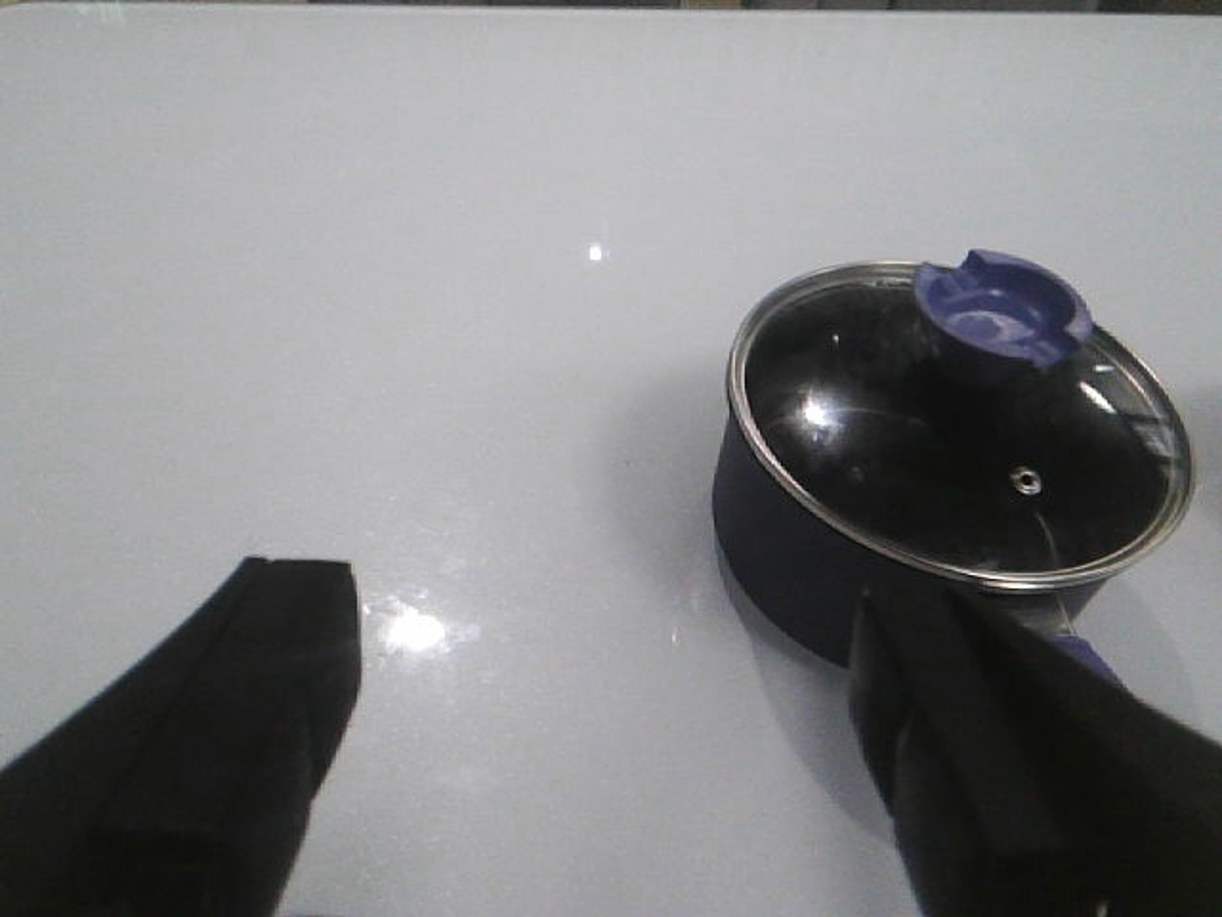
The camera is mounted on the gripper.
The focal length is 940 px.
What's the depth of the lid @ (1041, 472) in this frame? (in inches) approximately 13.0in
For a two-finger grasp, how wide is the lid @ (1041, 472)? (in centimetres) approximately 11.4cm
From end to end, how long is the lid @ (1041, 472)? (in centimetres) approximately 16.4cm
